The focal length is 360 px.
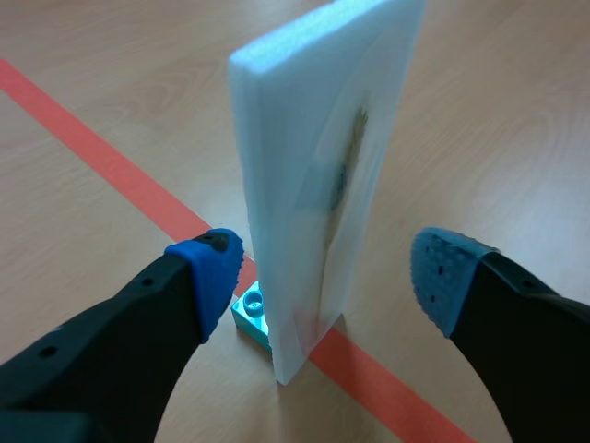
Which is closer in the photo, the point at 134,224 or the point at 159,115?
the point at 134,224

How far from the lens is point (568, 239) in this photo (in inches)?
7.99

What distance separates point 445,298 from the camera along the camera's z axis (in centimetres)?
11.6

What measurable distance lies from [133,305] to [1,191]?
19.0 cm

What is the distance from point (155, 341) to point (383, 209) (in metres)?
0.15

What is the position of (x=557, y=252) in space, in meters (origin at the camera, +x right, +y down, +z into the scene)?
(0.143, 0.013, 0.198)

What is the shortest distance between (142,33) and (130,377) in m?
0.31

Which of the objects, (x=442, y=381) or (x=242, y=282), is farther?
(x=242, y=282)

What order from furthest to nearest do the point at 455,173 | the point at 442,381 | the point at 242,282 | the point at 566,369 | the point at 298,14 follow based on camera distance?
the point at 298,14 → the point at 455,173 → the point at 242,282 → the point at 442,381 → the point at 566,369

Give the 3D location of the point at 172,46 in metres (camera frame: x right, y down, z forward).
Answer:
(-0.101, -0.147, 0.291)

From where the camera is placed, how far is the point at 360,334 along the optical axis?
170mm

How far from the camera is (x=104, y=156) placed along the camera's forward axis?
8.85 inches

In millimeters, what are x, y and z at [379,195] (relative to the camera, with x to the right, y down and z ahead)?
(48, -20, 215)

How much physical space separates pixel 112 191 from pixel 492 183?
0.23 m

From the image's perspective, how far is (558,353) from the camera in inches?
3.04

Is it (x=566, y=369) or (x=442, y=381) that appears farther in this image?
(x=442, y=381)

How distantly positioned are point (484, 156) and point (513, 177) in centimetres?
2.2

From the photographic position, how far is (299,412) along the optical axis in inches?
5.96

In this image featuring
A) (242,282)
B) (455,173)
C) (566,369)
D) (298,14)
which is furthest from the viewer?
(298,14)

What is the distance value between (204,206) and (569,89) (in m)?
0.29

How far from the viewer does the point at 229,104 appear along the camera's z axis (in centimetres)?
25.5

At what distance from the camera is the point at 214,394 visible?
0.15 m

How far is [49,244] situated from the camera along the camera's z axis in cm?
19.0
